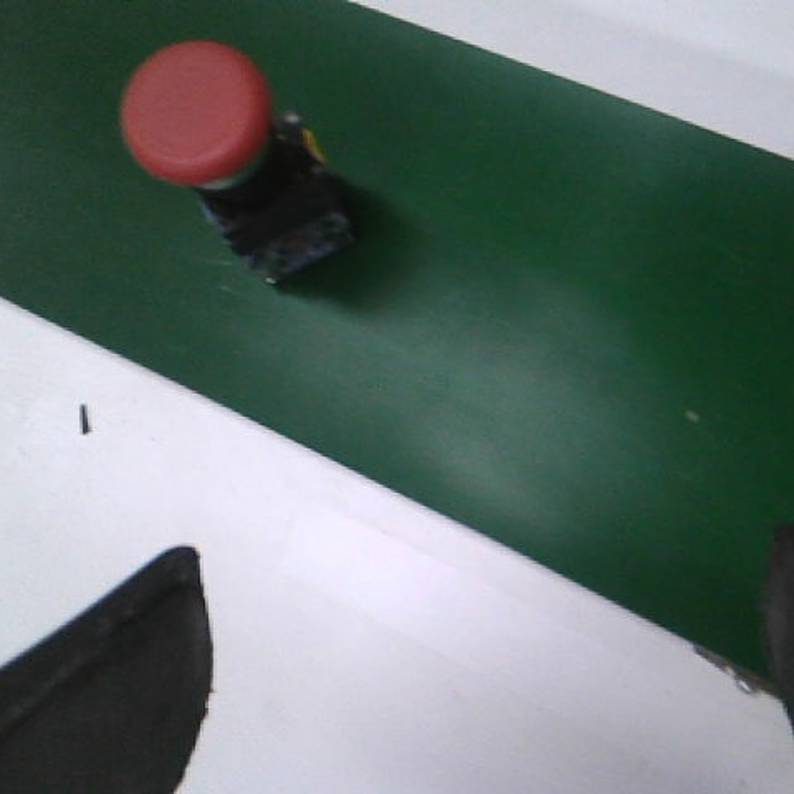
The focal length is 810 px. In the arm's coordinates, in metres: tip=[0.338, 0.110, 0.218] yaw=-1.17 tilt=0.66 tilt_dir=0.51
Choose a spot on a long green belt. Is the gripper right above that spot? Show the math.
Long green belt: pixel (617, 334)
Going straight down, the gripper lands at: (545, 618)
Offset right in the image: about 0.029 m
Offset up in the image: about 0.083 m
Image right, in the arm's axes = (cos(yaw), sin(yaw)) = (cos(-1.17), sin(-1.17)) = (0.390, -0.921)
Image up, in the arm's axes = (-sin(yaw), cos(yaw)) = (0.921, 0.390)
Move = offset right * image right + offset up * image up = 0.029 * (0.390, -0.921) + 0.083 * (0.921, 0.390) = (0.088, 0.006) m
New position = tip + move = (0.338, 0.110) + (0.088, 0.006) = (0.426, 0.116) m
Length of the move = sqrt(0.088^2 + 0.006^2) = 0.088 m
Lined up (within 0.02 m)? 0.088 >= 0.02, so no
